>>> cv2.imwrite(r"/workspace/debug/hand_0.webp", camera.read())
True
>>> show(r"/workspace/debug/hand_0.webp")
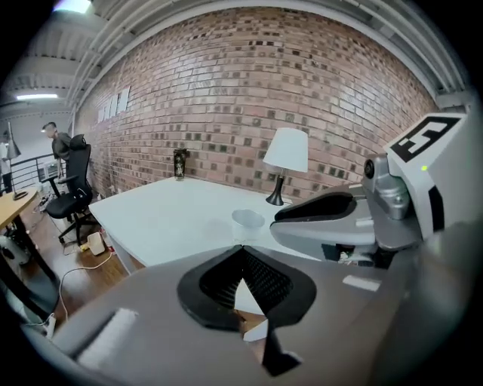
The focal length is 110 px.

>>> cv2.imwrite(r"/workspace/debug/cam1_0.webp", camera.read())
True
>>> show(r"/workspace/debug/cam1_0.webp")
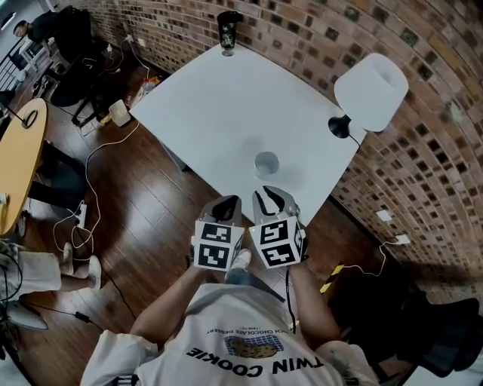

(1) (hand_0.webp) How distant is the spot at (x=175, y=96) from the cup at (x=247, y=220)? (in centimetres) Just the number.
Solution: 100.4
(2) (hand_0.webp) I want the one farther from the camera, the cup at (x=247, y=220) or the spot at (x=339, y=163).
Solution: spot at (x=339, y=163)
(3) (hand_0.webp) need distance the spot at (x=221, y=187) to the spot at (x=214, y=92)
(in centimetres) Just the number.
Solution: 62.8
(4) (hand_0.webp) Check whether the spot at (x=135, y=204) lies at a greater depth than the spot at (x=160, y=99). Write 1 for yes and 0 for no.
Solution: 0
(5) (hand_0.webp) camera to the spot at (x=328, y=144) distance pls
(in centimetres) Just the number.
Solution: 55.0
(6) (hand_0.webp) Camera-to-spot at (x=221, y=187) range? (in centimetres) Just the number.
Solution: 70.1
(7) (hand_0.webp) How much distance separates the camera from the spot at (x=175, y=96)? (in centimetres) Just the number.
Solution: 63.1
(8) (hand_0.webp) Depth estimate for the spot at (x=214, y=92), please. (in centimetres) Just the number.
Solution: 58.6
